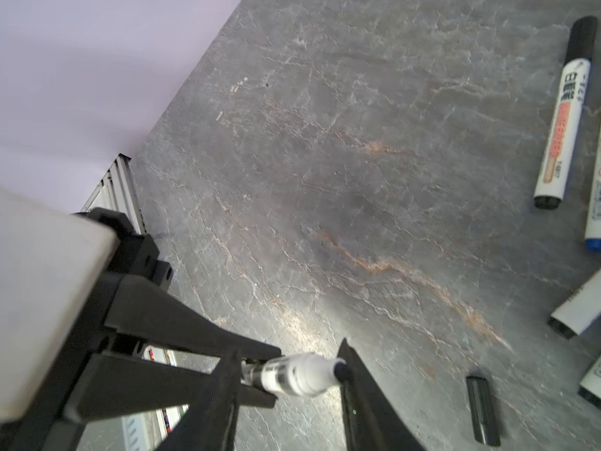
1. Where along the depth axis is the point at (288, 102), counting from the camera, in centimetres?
roughly 33.6 centimetres
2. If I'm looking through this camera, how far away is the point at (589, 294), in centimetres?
roughly 16.2 centimetres
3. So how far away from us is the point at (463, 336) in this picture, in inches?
roughly 7.7 inches
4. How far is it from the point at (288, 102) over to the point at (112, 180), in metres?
roughly 0.464 metres
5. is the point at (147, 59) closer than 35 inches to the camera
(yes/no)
yes
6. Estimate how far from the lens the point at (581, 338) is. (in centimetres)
roughly 16.8 centimetres
